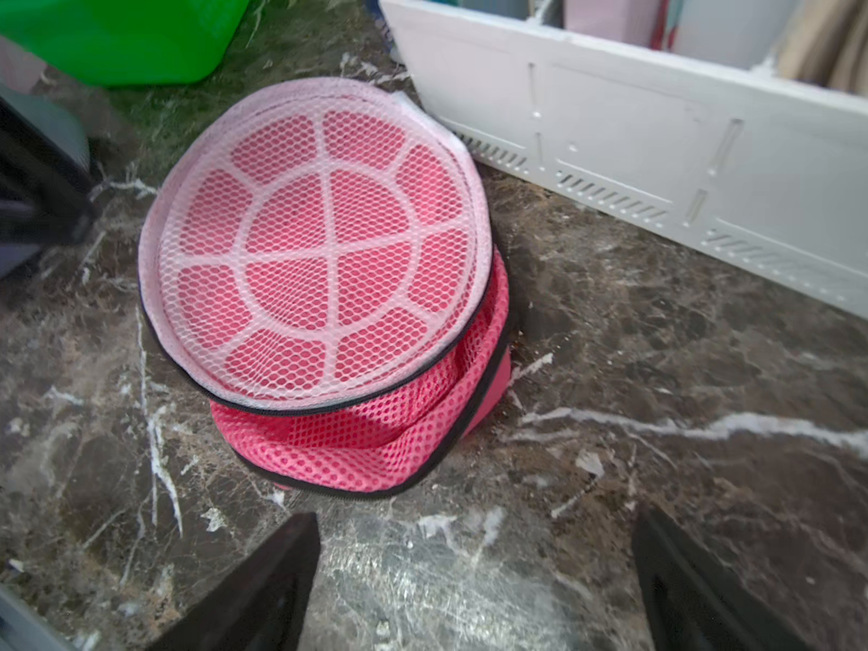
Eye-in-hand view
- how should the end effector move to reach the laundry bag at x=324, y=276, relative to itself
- Left: 78 mm, up: 24 mm and forward: 119 mm.
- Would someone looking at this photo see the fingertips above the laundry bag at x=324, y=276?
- No.
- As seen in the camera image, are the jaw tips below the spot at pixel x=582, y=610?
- No.
